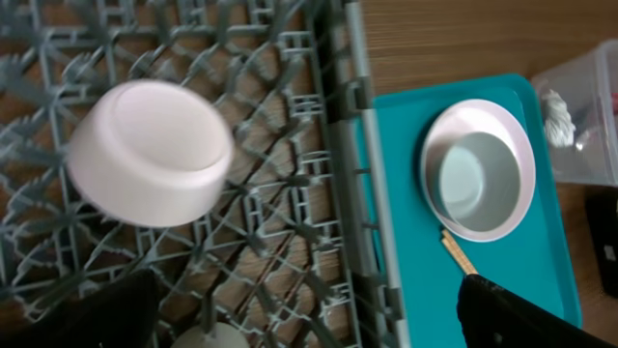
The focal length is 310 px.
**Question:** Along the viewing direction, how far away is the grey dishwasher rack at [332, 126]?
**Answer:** 332 mm

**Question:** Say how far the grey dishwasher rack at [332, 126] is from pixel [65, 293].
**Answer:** 287 mm

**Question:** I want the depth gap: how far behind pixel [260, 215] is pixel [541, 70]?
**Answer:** 155 mm

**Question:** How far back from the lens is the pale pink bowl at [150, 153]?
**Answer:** 218 mm

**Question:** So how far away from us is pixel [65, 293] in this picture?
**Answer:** 267 mm

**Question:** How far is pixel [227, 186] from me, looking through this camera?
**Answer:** 321 mm

